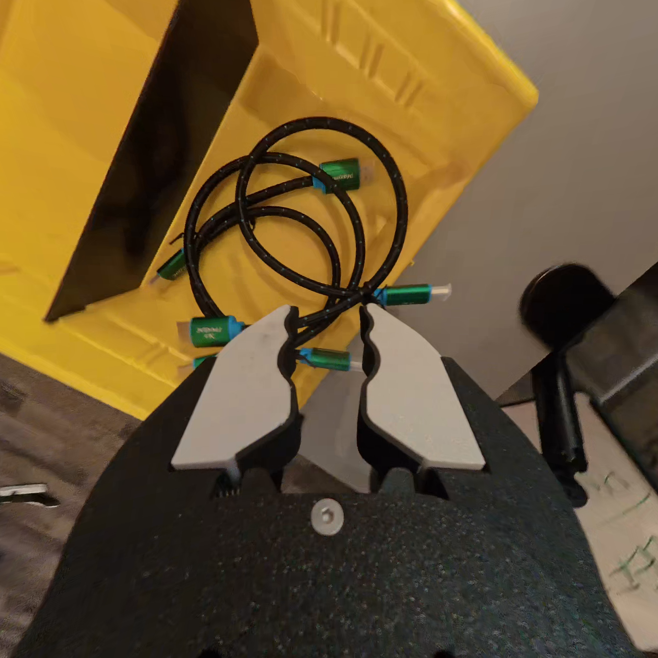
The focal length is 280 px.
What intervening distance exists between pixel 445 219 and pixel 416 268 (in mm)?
42

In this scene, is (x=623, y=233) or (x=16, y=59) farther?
(x=623, y=233)

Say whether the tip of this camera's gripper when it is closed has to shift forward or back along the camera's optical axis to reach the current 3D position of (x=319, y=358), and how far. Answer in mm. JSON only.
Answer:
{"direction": "forward", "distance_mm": 26}

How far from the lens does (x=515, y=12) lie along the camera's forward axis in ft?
0.573

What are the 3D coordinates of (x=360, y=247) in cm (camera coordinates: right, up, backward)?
(2.1, 5.3, -18.1)

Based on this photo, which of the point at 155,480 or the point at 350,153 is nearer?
the point at 155,480

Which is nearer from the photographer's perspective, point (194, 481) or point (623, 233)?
point (194, 481)

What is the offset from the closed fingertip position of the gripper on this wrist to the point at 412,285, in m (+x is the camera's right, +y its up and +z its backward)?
(0.049, 0.015, -0.016)

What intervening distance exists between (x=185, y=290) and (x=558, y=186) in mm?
294

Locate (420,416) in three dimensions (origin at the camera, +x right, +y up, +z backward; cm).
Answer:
(2.4, -2.3, -7.3)

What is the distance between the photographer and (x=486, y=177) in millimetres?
202

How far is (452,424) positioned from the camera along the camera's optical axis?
71mm

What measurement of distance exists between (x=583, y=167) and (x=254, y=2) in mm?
237

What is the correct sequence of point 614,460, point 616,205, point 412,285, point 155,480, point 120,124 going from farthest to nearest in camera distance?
point 614,460 > point 616,205 > point 120,124 > point 412,285 > point 155,480

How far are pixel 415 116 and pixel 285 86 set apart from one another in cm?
9.4

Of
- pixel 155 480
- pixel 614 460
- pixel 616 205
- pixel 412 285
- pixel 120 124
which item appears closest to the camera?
pixel 155 480

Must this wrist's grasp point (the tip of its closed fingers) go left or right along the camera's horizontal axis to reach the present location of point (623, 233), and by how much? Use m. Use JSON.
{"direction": "right", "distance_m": 0.230}

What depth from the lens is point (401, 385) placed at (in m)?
0.082

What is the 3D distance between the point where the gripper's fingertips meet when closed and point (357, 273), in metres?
0.047

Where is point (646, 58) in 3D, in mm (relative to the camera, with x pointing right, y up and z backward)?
(210, 179, -182)

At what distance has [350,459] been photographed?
278 millimetres

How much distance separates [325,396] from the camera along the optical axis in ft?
0.841

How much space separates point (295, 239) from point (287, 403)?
0.161 metres

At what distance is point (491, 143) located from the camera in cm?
13.1

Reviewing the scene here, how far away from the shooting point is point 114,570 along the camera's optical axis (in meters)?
0.046

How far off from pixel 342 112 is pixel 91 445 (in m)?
2.091

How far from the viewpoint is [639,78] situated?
0.185 metres
